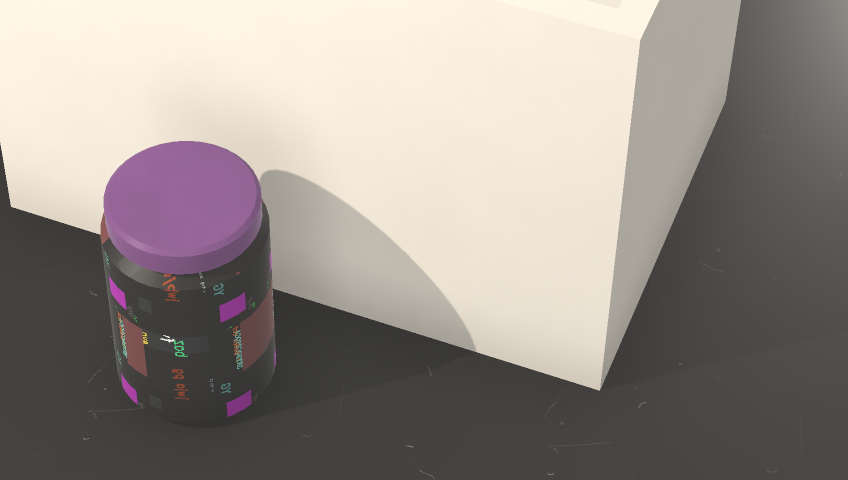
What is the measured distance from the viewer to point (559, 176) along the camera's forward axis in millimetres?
1002

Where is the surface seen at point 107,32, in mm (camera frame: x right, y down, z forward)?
(-137, -90, 1044)

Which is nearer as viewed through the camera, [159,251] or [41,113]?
[159,251]

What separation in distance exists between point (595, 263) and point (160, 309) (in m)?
0.187

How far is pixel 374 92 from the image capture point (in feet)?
3.307

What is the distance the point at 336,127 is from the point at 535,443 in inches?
6.66

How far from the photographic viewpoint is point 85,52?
1.060 meters

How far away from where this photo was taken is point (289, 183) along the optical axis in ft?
3.516

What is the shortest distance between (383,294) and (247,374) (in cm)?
8.0

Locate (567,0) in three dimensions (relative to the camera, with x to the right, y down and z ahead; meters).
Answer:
(0.056, -0.094, 0.944)

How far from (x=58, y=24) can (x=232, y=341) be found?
159mm

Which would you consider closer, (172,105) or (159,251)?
(159,251)

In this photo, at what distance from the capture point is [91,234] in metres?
1.152

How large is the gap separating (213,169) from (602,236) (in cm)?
16.7

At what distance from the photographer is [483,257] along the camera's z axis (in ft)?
3.471

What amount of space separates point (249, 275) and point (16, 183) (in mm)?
183

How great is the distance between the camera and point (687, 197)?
1174 millimetres

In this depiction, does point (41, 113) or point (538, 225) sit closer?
point (538, 225)

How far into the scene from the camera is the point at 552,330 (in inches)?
42.37

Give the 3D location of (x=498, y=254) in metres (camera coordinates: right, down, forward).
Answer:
(0.033, 0.006, 1.053)

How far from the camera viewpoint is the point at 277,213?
1090 mm
